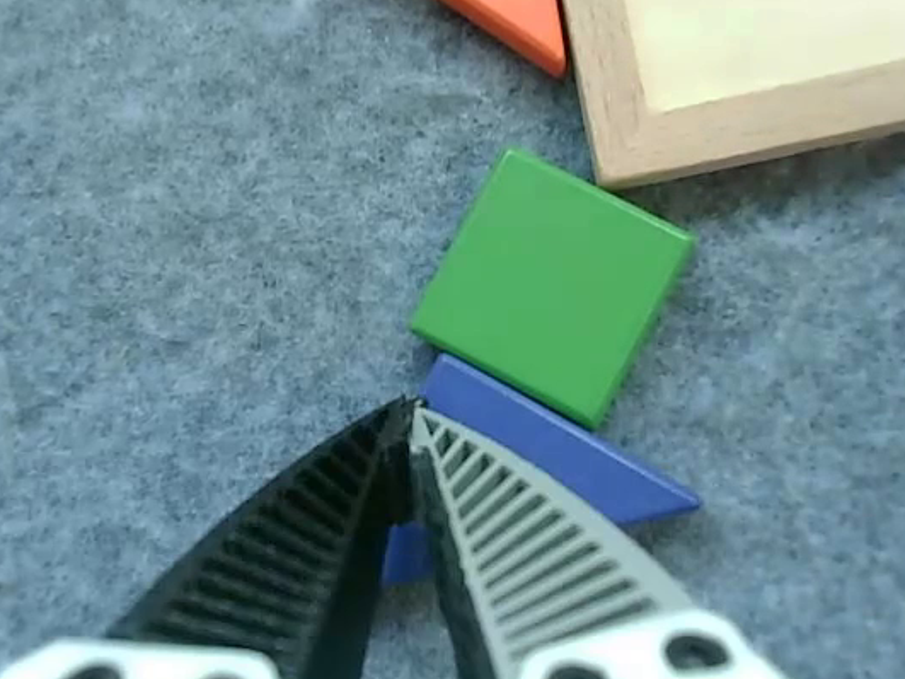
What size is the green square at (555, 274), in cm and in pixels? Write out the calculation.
Actual span ≈ 3.5 cm
Endpoints: (501, 379), (600, 190)
Span in the image = √((600 - 501)² + (379 - 190)²) = 213 px
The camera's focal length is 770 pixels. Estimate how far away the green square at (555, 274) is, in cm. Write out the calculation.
Depth = focal length × actual span / span in the image = 770 × 3.5 / 213 = 12.7 cm
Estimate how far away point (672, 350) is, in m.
0.131
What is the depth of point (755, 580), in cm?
12.7
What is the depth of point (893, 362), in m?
0.127
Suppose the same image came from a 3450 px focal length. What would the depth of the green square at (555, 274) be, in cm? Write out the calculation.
Depth = focal length × actual span / span in the image = 3450 × 3.5 / 213 = 56.7 cm
